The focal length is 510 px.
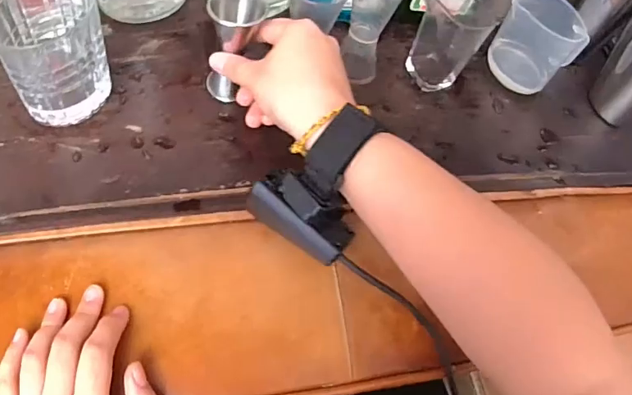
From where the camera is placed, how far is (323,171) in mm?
287

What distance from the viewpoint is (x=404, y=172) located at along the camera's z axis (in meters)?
0.282

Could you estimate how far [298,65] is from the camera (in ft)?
1.027

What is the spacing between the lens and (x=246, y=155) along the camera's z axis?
383mm

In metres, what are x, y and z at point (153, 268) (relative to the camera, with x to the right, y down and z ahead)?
(-0.108, 0.046, 0.321)

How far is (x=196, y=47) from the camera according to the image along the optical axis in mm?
435

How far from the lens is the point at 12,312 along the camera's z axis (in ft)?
0.935

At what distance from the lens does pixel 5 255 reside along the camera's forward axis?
12.03 inches

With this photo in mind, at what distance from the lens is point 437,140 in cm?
44.0

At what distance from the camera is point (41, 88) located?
32.5 cm
